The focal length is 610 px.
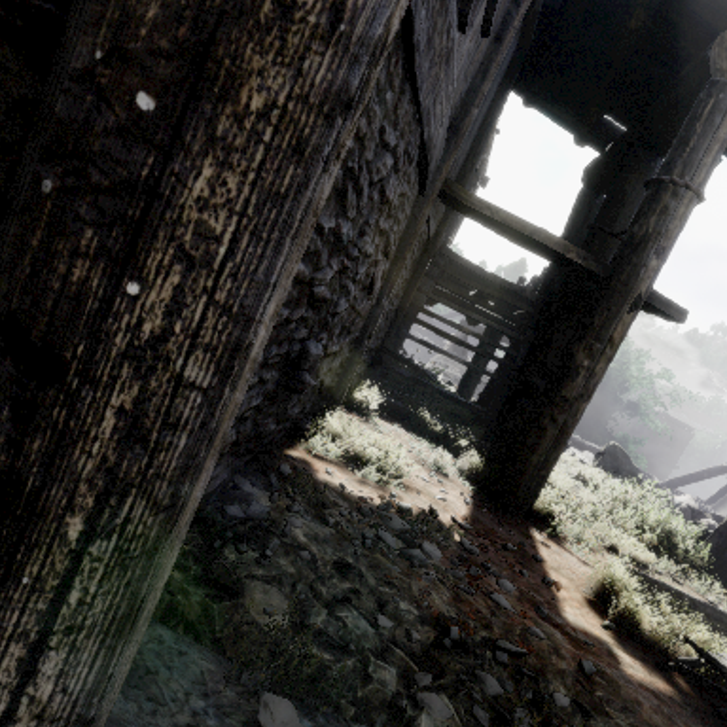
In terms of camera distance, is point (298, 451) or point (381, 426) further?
point (381, 426)

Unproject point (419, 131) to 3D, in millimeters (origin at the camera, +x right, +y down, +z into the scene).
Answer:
(294, -1306, 3695)

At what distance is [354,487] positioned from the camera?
4.42 meters

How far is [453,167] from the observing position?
7.27 m

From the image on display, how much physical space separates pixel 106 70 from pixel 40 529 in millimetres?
764

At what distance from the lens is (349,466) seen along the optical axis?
4748mm

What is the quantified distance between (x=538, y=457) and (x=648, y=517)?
3086 millimetres

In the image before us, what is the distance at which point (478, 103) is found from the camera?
20.0 ft

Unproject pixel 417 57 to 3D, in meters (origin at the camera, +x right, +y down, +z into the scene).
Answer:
(0.21, -1.29, 2.79)

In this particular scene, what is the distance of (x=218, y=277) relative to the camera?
103cm

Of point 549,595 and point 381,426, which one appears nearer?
point 549,595

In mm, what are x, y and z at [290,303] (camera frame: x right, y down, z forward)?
(-340, -254, 2737)

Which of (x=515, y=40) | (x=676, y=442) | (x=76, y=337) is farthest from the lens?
(x=676, y=442)

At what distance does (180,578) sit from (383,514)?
6.08 feet

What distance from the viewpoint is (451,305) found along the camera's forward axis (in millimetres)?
9894

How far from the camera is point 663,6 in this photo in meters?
7.22

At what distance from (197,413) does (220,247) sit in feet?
1.00

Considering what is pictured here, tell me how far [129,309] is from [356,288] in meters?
3.34

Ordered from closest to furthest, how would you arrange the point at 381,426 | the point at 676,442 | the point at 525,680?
the point at 525,680 < the point at 381,426 < the point at 676,442

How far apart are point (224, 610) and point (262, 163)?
2.04 m

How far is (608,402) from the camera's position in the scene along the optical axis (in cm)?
4125

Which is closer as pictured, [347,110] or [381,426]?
[347,110]

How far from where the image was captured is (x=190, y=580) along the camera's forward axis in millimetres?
2519
